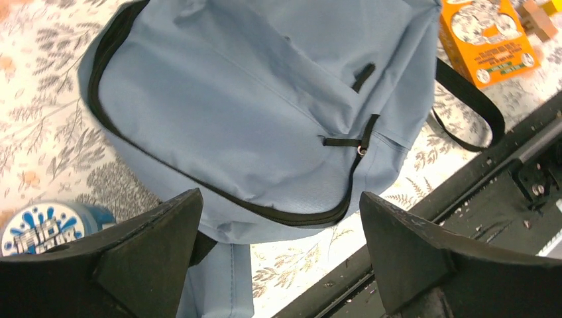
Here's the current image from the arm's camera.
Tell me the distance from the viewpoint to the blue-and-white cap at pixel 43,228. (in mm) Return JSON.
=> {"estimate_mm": 229}
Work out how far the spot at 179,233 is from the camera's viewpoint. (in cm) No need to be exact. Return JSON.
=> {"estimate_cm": 12}
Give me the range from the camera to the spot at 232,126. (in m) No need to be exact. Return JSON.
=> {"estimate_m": 0.31}
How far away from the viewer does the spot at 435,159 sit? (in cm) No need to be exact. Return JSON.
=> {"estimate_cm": 40}
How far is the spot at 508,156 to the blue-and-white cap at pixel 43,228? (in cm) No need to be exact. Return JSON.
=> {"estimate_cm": 59}
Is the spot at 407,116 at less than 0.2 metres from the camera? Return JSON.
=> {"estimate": false}
